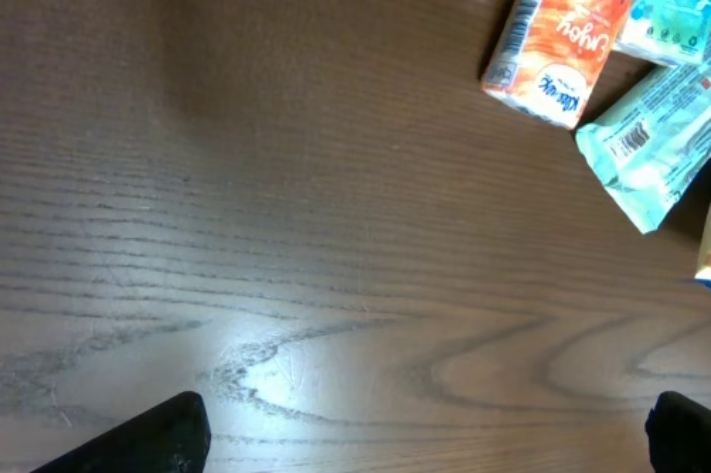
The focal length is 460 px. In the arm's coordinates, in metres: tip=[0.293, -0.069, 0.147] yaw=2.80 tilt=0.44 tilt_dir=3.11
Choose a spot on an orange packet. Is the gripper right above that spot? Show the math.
Orange packet: at (554, 47)
Going straight down, the gripper lands at: (295, 229)
Offset right in the picture ≈ 0.123 m
Offset up in the picture ≈ 0.088 m
Picture right, in the arm's axes = (cos(yaw), sin(yaw)) = (cos(2.80), sin(2.80)) = (-0.942, 0.335)
Picture up, in the arm's axes = (-sin(yaw), cos(yaw)) = (-0.335, -0.942)
Move = offset right × picture right + offset up × picture up = 0.123 × (-0.942, 0.335) + 0.088 × (-0.335, -0.942) = (-0.145, -0.042) m
Target = tip + move = (0.293, -0.069) + (-0.145, -0.042) = (0.148, -0.111) m
Distance to move = √((-0.145)² + (-0.042)²) = 0.151 m
Lined up (within 0.02 m)? 0.151 ≥ 0.02, so no
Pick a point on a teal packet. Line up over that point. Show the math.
Teal packet: at (690, 108)
Going straight down, the gripper lands at: (295, 229)
Offset right in the picture ≈ 0.225 m
Offset up in the picture ≈ 0.061 m
Picture right, in the arm's axes = (cos(yaw), sin(yaw)) = (cos(2.80), sin(2.80)) = (-0.942, 0.335)
Picture up, in the arm's axes = (-sin(yaw), cos(yaw)) = (-0.335, -0.942)
Move = offset right × picture right + offset up × picture up = 0.225 × (-0.942, 0.335) + 0.061 × (-0.335, -0.942) = (-0.232, 0.018) m
Target = tip + move = (0.293, -0.069) + (-0.232, 0.018) = (0.061, -0.051) m
Distance to move = √((-0.232)² + 0.018²) = 0.233 m
Lined up to begin with (within 0.02 m)? 0.233 ≥ 0.02, so no
